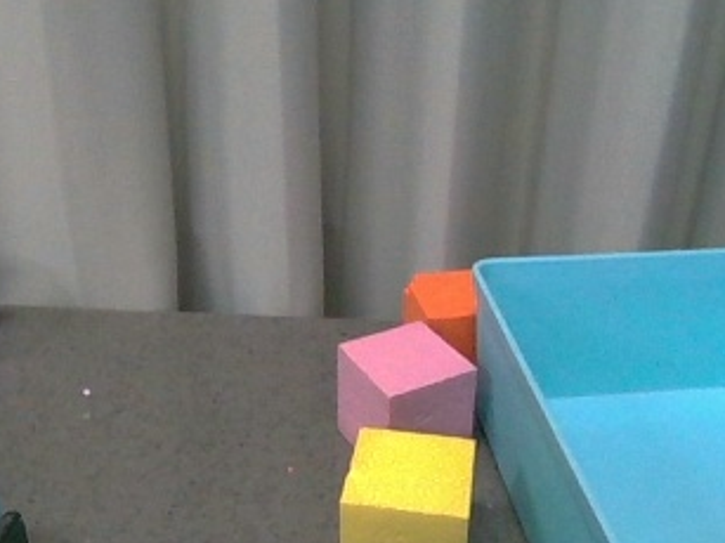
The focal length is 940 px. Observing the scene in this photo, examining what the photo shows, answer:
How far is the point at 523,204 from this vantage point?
0.733 meters

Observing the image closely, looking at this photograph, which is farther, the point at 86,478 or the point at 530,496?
the point at 86,478

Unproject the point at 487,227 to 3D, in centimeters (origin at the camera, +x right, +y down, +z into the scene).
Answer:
(9.4, -3.2, 72.0)

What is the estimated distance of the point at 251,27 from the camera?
610 mm

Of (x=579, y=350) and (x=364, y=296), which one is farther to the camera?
(x=364, y=296)

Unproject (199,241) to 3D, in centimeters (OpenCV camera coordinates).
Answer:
(-12.5, -2.2, 71.7)

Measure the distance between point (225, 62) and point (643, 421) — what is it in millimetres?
354

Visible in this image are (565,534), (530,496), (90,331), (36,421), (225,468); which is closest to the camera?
(565,534)

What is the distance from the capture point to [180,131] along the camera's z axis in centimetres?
67.7

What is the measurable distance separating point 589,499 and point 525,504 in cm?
11.1

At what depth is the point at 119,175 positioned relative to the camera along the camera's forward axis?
65.6cm

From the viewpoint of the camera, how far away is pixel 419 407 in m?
0.510

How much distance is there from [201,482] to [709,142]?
448 millimetres

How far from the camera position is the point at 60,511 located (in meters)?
0.501

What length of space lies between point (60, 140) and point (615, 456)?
0.417 m

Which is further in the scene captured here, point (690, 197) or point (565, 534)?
point (690, 197)

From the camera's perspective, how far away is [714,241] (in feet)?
2.433

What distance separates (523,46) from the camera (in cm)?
67.7

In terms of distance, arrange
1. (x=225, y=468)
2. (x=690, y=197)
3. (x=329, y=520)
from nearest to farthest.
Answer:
1. (x=329, y=520)
2. (x=225, y=468)
3. (x=690, y=197)

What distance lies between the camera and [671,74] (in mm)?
628

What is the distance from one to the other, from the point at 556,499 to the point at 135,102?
389mm

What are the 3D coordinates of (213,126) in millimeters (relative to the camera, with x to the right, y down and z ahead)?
(-104, -101, 662)

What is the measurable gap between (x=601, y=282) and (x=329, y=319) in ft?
0.694
